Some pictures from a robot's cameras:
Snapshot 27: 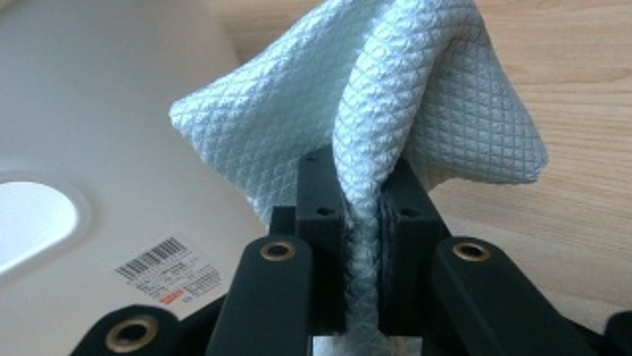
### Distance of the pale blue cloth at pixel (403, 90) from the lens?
0.087 m.

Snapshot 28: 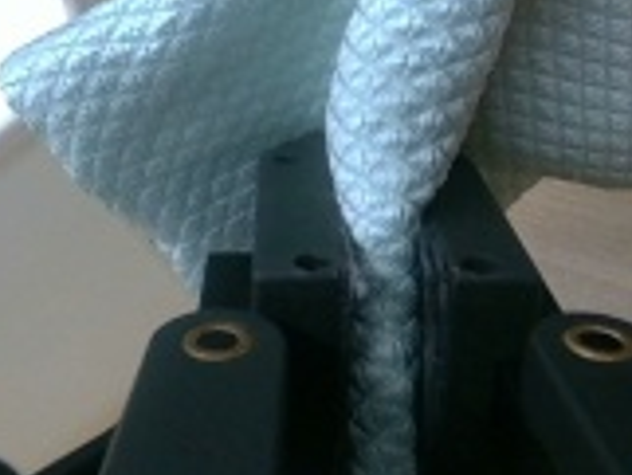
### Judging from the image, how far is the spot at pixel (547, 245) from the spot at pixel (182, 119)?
0.113 m.

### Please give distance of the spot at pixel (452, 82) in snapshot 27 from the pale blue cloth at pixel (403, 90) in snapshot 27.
0.017 m.

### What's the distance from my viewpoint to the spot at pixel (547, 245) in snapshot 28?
0.185 m.

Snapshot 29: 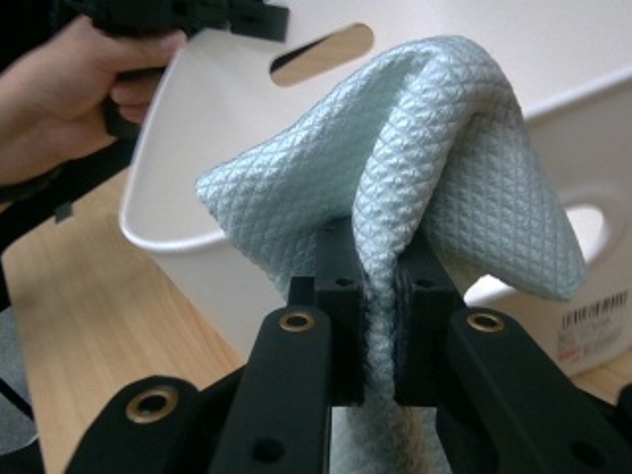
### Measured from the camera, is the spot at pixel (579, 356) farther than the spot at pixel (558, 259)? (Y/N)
Y.

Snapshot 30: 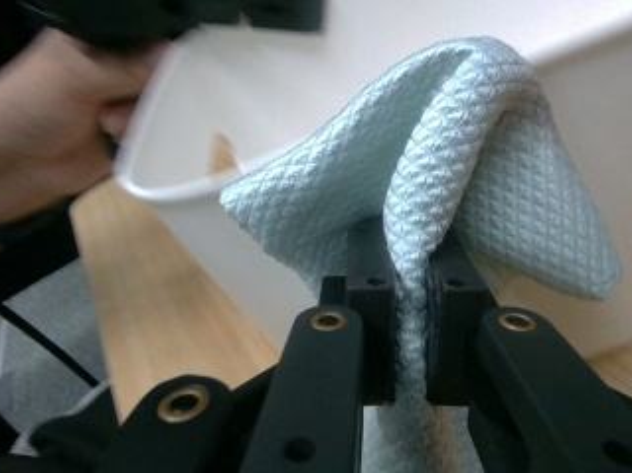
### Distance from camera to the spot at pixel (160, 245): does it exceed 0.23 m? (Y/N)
Y.

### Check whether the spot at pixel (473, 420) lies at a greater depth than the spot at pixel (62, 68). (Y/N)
N.

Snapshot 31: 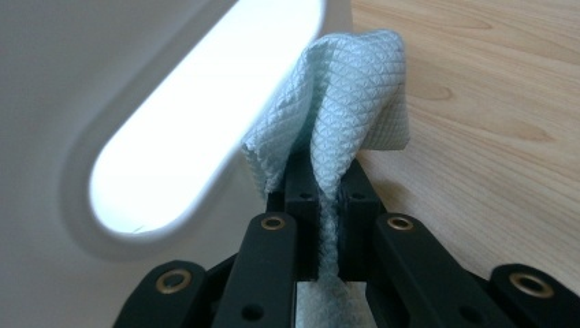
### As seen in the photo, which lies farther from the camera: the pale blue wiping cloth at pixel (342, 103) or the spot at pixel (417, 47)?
The spot at pixel (417, 47).

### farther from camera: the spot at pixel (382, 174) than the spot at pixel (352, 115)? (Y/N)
Y.

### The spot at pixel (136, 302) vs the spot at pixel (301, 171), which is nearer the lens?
The spot at pixel (136, 302).

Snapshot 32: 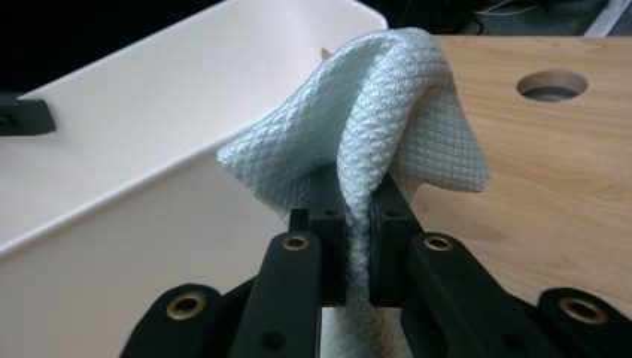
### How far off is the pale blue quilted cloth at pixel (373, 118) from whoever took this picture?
0.086 m.

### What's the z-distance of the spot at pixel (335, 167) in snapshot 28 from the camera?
0.094 m.

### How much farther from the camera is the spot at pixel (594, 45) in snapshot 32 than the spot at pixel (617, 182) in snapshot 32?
0.099 m.

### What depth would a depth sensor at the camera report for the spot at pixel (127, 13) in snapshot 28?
0.089 m.

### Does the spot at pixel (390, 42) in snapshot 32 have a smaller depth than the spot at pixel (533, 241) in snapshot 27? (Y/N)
Y.

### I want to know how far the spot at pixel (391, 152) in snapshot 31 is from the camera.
0.165 m.

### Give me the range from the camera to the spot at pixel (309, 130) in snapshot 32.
0.091 m.

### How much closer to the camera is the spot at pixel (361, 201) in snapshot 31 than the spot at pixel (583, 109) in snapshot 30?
0.024 m.

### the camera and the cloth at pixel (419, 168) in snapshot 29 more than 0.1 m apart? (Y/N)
N.

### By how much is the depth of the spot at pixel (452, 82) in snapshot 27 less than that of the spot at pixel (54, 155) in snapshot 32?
0.141 m.

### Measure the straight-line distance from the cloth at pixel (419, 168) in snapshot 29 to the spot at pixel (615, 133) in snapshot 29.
0.069 m.

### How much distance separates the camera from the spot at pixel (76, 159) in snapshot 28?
0.093 m.

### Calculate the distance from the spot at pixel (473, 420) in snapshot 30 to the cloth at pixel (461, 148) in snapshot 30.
0.050 m.

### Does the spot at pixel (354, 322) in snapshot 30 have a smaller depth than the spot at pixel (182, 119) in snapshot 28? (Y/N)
Y.

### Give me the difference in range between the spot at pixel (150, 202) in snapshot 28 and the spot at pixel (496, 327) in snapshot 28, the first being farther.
0.020 m.

